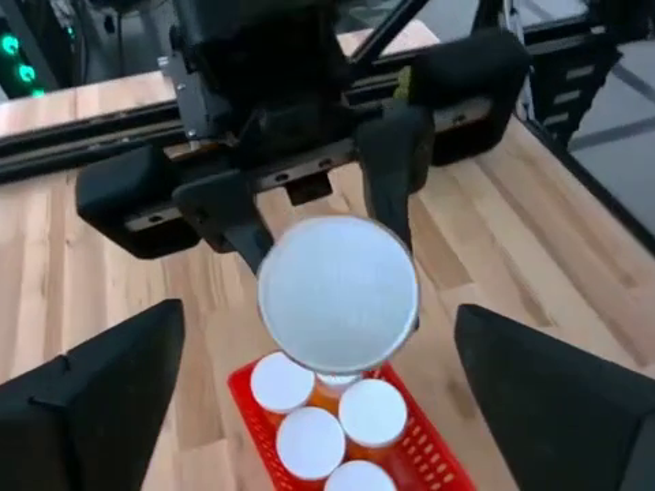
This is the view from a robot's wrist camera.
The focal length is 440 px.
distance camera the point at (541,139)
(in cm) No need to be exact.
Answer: 59
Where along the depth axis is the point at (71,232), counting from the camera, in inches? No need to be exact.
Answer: 19
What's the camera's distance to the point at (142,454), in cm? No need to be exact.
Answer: 8
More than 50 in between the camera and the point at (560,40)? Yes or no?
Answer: no
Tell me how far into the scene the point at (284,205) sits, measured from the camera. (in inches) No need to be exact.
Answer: 20
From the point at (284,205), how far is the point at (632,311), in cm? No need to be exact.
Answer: 36
